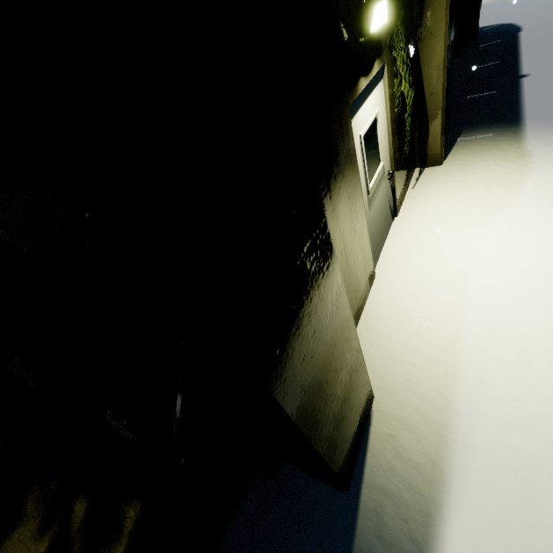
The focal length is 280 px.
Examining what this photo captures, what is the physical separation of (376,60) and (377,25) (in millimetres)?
646

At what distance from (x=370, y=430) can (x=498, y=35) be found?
591 inches

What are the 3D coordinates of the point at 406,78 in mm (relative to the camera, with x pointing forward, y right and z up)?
(3956, 1835, 2789)

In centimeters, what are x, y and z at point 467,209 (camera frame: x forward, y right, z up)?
(464, 314, 110)

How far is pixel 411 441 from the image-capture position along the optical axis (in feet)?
8.87

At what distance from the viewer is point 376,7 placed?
2.61 m

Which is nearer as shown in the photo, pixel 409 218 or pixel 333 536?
pixel 333 536

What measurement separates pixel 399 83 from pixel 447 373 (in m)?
3.95

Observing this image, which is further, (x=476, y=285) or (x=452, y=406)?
(x=476, y=285)

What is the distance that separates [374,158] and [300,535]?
4302 mm

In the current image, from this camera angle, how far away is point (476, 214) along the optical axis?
449cm

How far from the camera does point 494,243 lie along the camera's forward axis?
3983mm

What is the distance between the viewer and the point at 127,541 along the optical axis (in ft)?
9.81

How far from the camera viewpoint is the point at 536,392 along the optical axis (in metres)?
2.64

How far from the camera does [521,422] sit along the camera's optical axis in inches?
99.8

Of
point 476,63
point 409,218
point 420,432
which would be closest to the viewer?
point 420,432

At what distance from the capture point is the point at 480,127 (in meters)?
6.35

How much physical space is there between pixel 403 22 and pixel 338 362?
14.6ft

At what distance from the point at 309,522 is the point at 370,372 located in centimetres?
155

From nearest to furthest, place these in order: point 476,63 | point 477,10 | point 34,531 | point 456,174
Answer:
point 34,531, point 456,174, point 476,63, point 477,10

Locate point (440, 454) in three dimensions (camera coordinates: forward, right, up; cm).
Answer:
(256, 149, -161)

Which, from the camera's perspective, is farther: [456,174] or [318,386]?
[456,174]

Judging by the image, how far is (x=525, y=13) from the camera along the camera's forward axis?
11.4 m
